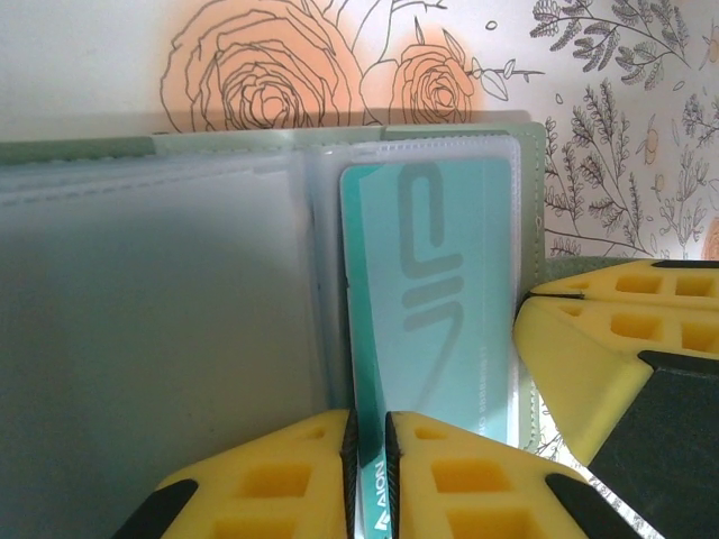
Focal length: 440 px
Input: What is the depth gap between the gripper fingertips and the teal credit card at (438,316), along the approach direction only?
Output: About 0.021 metres along the axis.
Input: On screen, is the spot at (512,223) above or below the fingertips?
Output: The spot at (512,223) appears above the fingertips in the picture.
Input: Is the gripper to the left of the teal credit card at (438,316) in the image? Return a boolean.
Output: True
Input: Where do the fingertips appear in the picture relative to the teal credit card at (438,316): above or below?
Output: In the picture, the fingertips are below the teal credit card at (438,316).
